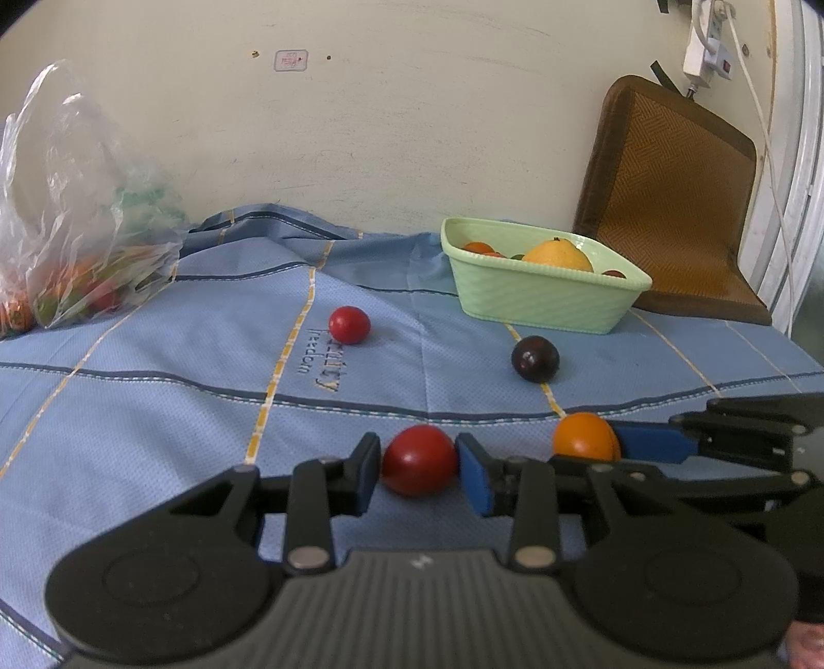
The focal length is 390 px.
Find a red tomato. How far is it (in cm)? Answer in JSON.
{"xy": [418, 465], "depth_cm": 13.8}
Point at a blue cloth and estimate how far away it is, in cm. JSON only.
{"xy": [161, 407], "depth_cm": 17.1}
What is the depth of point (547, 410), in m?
0.205
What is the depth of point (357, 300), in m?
0.288
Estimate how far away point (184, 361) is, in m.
0.207
